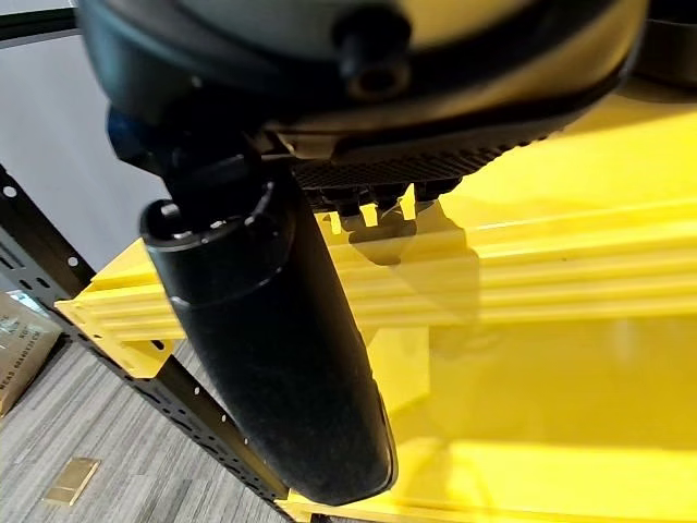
What's the camera depth reading for the spot at x=45, y=287? Answer in millimeters. Use a full sentence. In this image, the depth of the spot at x=45, y=287 is roughly 253 mm.
What distance separates the spot at x=438, y=298 from the camera? Answer in millimeters. Use a full sentence. The camera sees the spot at x=438, y=298 at a depth of 166 mm.
Say whether the spot at x=361, y=342 is located less than 50 mm from the camera that shot this. Reply YES or NO. NO.
Distance of the spot at x=363, y=424 from the lens? Answer in millimeters. Use a full sentence. The distance from the camera to the spot at x=363, y=424 comes out to 80 mm.
Work out how far the spot at x=376, y=435 is from the camera's viewpoint. Answer in millimeters. Use a full sentence. The spot at x=376, y=435 has a depth from the camera of 85 mm.
Find the depth of the spot at x=608, y=280. Answer in millimeters. Use a full sentence. Looking through the camera, the spot at x=608, y=280 is about 148 mm away.
distance from camera to the spot at x=405, y=260? Answer in millimeters. Use a full sentence. The photo places the spot at x=405, y=260 at a depth of 163 mm.
